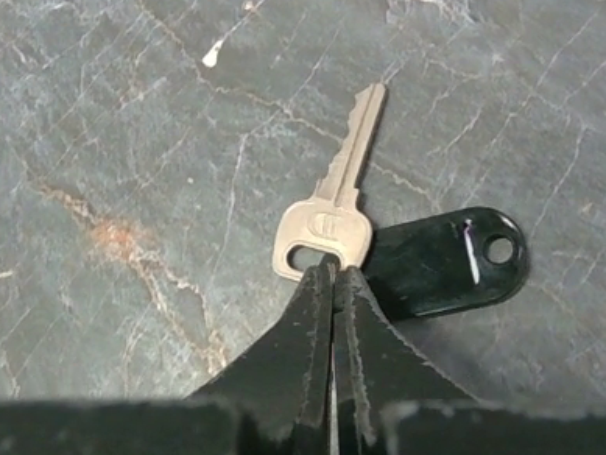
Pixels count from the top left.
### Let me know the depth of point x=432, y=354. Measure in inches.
Depth: 5.9 inches.

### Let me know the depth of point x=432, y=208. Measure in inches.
Depth: 6.1 inches.

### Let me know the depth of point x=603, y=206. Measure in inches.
Depth: 5.6 inches.

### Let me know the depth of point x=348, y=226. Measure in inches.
Depth: 6.2 inches.

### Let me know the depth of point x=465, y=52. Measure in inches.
Depth: 6.4 inches.

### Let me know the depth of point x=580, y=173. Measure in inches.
Depth: 5.8 inches.

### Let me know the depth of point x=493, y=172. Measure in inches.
Close to 6.0 inches.

